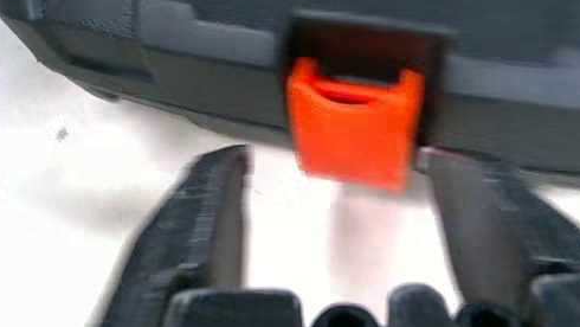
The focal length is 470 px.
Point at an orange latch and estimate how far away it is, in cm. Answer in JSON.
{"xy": [354, 130], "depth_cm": 11.1}
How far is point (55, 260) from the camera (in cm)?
15.4
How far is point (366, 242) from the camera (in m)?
0.145
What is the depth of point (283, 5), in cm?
11.0
